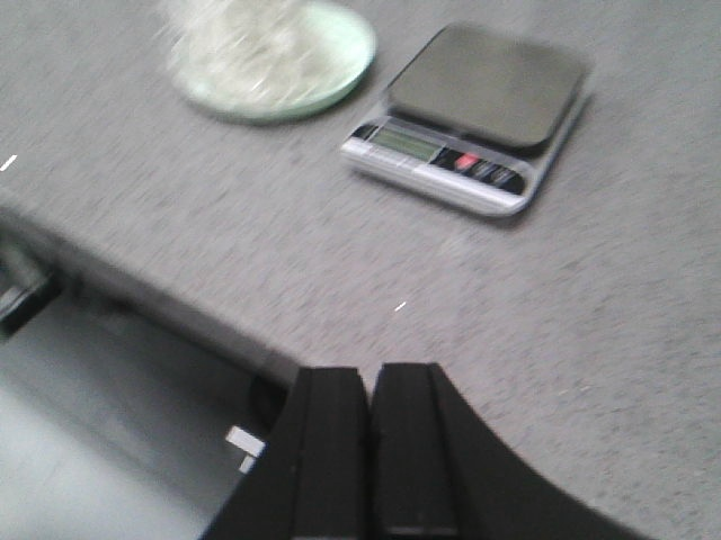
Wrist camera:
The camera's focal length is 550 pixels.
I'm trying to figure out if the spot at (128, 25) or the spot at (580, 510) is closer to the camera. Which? the spot at (580, 510)
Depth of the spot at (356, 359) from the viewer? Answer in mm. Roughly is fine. about 330 millimetres
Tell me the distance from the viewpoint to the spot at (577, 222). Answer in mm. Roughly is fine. about 402 millimetres
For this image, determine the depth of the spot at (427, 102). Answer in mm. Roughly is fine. about 438 millimetres
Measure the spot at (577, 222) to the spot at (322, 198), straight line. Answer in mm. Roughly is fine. about 187 millimetres
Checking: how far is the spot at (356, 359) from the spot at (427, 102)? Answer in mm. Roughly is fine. about 219 millimetres
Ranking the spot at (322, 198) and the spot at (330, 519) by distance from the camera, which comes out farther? the spot at (322, 198)
